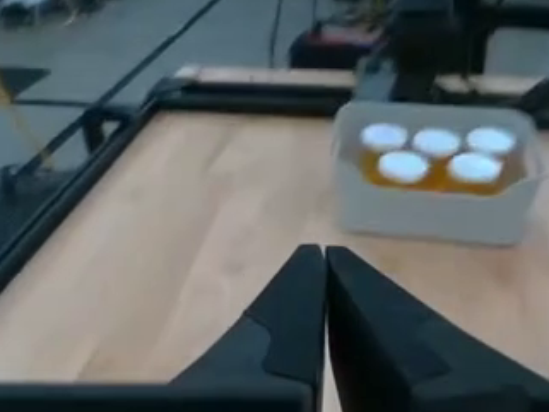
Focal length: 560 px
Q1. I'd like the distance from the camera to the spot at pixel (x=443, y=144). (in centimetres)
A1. 54.2 centimetres

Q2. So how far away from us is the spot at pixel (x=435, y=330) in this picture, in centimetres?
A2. 7.0 centimetres

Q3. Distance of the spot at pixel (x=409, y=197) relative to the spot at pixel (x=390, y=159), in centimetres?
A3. 4.4 centimetres

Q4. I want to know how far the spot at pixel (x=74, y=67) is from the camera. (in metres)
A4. 3.363 metres

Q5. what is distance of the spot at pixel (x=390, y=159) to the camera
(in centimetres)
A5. 52.4 centimetres

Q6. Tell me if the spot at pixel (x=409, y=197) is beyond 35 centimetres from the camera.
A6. yes

